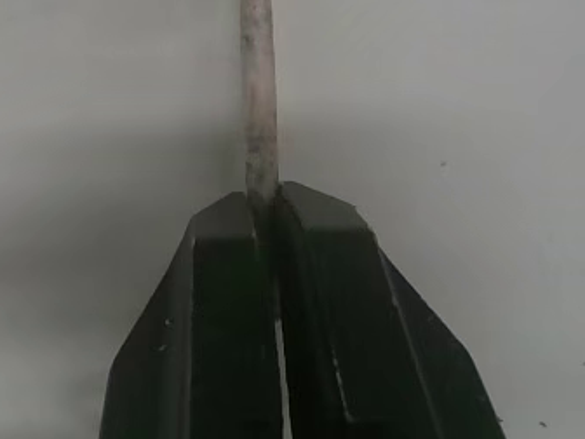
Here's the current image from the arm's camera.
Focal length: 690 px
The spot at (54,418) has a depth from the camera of 9.9 centimetres.
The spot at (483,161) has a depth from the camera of 10.5 centimetres.
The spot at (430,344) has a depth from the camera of 7.1 centimetres.
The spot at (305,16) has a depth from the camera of 10.4 centimetres.
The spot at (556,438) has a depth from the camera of 10.3 centimetres.
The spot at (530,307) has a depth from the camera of 10.4 centimetres.
